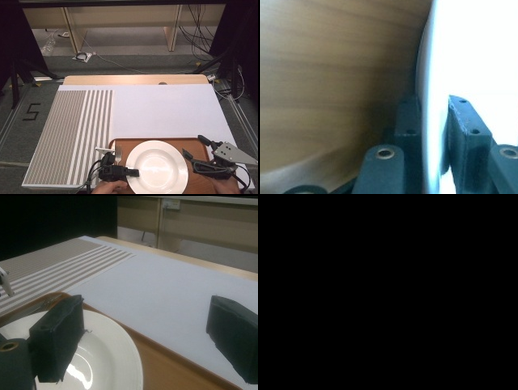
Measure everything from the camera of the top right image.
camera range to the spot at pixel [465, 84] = 7 inches
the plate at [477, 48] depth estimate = 7 inches
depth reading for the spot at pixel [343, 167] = 4 inches
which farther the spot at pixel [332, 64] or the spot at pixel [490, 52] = the spot at pixel [490, 52]
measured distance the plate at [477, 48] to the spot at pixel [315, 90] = 5 inches
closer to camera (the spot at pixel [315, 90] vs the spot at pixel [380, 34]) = the spot at pixel [315, 90]
